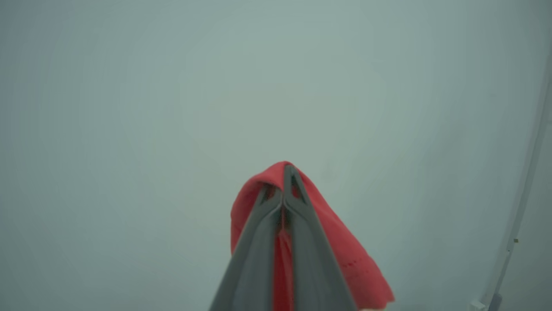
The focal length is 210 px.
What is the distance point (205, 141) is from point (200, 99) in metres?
0.074

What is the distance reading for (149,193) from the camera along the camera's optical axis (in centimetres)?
36.0

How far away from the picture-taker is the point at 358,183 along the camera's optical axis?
50.8cm

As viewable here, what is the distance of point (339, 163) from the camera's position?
18.90 inches

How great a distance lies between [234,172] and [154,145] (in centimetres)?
14.3

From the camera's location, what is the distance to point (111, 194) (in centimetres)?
33.8

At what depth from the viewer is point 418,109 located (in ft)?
1.743

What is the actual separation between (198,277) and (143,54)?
16.51 inches

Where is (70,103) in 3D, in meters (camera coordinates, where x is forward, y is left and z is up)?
(0.302, 0.303, 0.075)

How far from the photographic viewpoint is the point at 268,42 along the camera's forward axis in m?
0.394

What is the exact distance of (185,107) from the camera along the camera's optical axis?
1.181 feet

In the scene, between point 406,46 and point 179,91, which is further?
point 406,46

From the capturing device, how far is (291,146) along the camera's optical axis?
0.438 meters

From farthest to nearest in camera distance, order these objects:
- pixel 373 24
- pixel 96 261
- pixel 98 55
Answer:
pixel 373 24, pixel 96 261, pixel 98 55

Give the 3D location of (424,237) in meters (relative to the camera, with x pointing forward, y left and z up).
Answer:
(0.637, -0.452, -0.253)

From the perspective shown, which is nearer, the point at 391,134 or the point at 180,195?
the point at 180,195

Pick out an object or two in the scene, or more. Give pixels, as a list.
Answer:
- red clothing (345, 255)

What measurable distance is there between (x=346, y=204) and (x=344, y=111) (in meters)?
0.221
